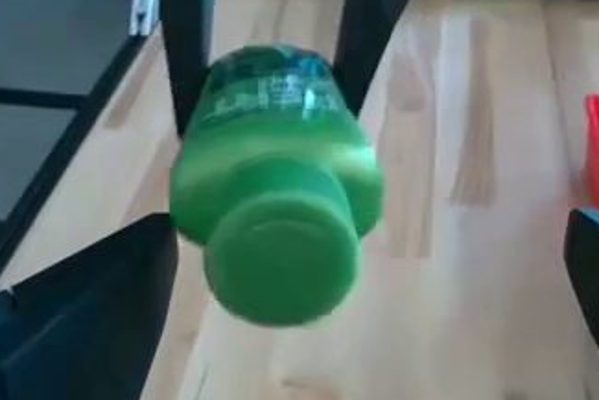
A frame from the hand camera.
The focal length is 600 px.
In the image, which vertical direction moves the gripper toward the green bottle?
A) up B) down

A)

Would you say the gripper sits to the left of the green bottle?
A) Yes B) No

B)

